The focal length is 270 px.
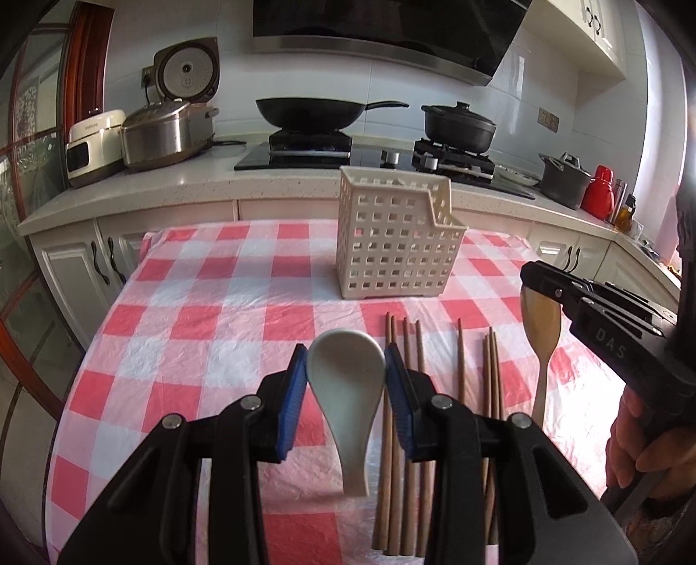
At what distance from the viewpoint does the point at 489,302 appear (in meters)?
0.36

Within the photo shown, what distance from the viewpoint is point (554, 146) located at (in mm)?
1031

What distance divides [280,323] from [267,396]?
0.21m

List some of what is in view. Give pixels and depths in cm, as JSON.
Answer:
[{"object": "wooden spoon", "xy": [541, 330], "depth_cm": 15.1}, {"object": "white spoon", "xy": [346, 392], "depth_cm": 11.5}, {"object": "checked cloth", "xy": [208, 313], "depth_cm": 29.2}]

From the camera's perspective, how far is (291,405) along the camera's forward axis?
0.09 m

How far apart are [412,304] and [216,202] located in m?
0.41

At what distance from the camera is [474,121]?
605 millimetres

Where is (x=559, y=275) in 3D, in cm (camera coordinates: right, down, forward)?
(13.9, -0.5, 13.8)

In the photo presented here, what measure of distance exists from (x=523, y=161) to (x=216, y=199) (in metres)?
1.40

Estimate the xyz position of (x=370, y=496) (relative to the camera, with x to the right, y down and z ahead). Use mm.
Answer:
(17, 158, 154)

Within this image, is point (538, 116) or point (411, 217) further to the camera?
point (538, 116)

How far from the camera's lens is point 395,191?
0.848 feet

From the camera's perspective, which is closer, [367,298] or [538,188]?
[367,298]

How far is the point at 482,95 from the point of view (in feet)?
2.87

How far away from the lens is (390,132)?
37.89 inches

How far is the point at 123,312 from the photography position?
0.881ft

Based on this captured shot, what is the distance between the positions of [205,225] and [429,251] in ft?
1.39

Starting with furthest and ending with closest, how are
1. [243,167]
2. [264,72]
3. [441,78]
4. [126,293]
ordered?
1. [441,78]
2. [264,72]
3. [243,167]
4. [126,293]
